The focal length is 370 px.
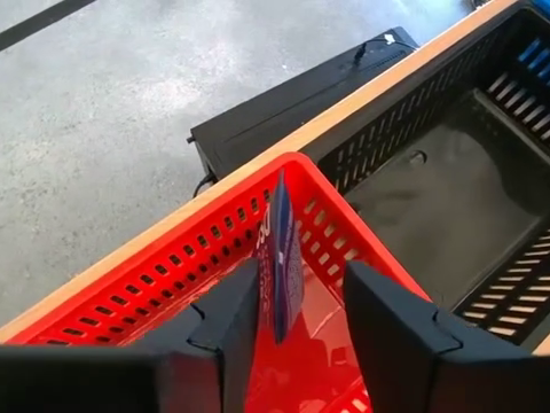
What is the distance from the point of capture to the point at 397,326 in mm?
71

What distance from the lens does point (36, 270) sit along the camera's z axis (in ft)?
3.233

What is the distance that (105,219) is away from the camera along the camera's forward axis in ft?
3.420

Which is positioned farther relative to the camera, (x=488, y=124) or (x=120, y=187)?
(x=120, y=187)

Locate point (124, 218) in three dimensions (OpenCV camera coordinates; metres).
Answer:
(-0.429, 0.034, 1.044)

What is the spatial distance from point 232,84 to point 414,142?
3.572 ft

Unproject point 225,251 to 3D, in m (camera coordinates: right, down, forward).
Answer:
(-0.025, 0.022, 0.183)

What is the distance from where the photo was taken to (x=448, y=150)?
0.721 feet

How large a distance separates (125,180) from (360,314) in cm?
110.3

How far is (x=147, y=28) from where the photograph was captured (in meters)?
1.288

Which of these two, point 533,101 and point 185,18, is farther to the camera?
point 185,18

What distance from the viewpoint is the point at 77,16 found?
129.2 centimetres

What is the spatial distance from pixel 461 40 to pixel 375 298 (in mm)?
161

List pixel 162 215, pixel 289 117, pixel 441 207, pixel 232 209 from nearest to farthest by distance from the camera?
pixel 232 209
pixel 441 207
pixel 289 117
pixel 162 215

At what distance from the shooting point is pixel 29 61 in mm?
1221

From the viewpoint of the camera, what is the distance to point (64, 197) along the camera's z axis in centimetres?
106.0

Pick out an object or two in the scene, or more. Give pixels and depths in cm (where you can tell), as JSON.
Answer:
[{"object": "red bin", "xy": [173, 270], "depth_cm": 15.9}, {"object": "navy tube", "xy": [277, 258]}]

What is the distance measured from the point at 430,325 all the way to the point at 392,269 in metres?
0.076
